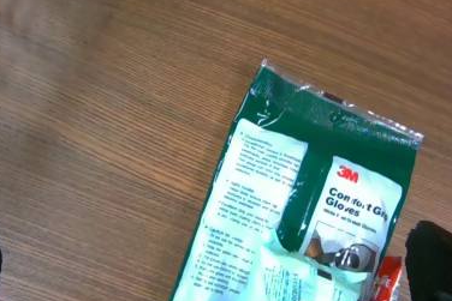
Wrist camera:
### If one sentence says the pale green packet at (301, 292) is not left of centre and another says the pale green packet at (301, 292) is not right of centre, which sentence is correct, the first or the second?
the first

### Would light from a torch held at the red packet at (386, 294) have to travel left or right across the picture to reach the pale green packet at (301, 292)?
left

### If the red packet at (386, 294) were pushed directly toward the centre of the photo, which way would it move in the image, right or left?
left

